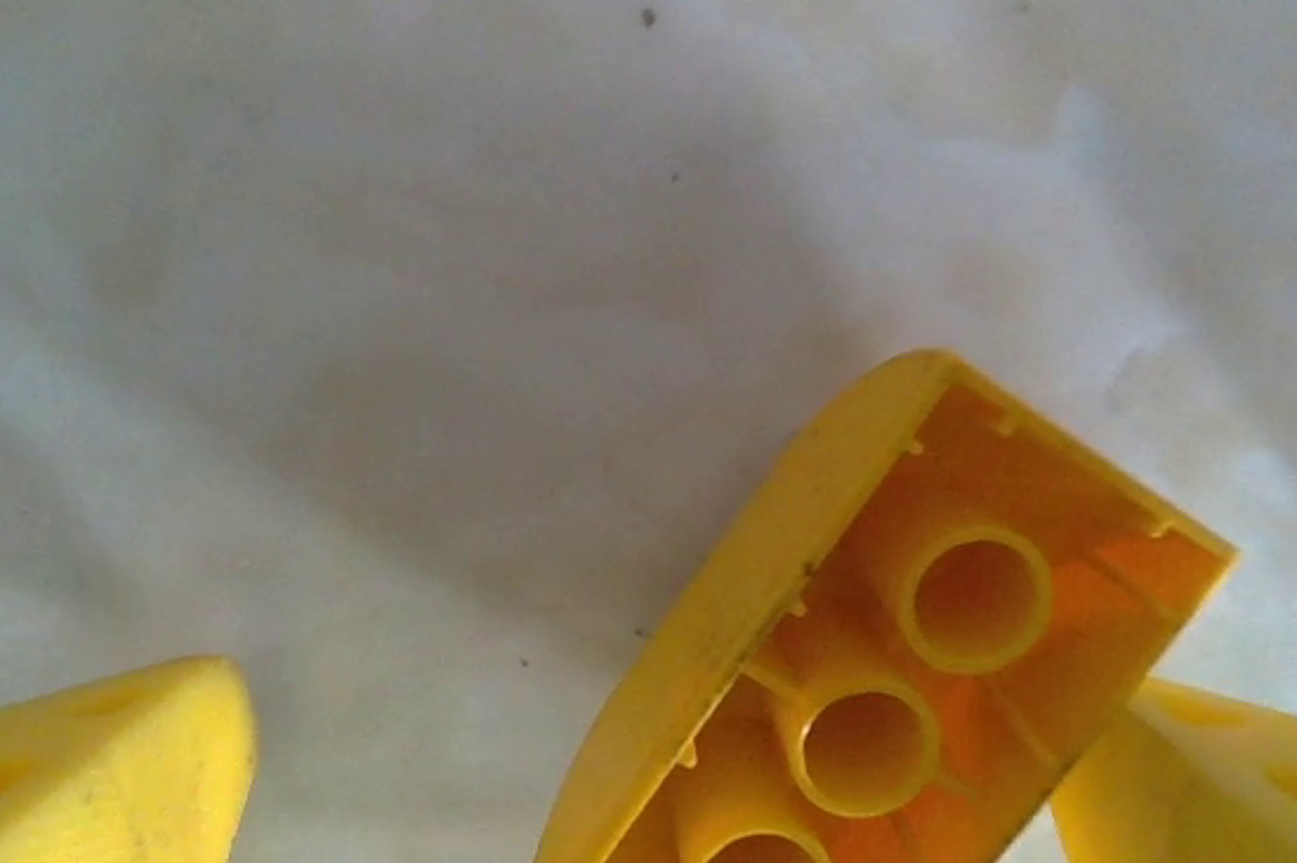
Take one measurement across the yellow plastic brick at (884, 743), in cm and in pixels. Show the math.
Real size ≈ 3.7 cm
Opposite edges: (680, 599), (1013, 835)
Apparent size = sqrt((1013 - 680)^2 + (835 - 599)^2) = 408 px
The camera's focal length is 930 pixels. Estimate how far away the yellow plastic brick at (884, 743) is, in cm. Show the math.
Distance from the camera = focal length * real size / apparent size = 930 * 3.7 / 408 = 8.4 cm
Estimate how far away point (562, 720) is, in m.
0.101
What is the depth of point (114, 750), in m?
0.071
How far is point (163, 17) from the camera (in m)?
0.085
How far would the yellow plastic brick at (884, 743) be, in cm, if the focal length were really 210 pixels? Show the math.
Distance from the camera = focal length * real size / apparent size = 210 * 3.7 / 408 = 1.9 cm
